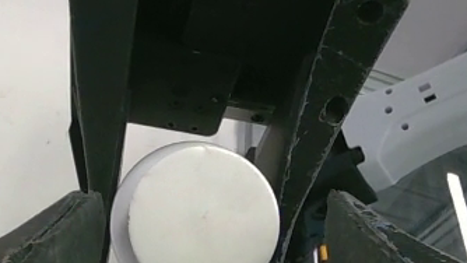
How far to the left or right of where the gripper is pointing is the white round cap?

left by 0.5 cm

Depth of the white round cap from the viewer?

13.9 cm

